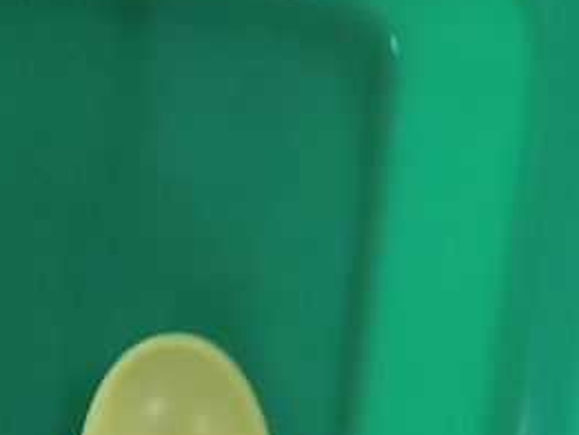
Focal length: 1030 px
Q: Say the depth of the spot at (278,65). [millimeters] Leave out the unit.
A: 165
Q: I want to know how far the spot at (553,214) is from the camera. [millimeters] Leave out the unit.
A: 169
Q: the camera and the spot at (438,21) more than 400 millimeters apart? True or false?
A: False
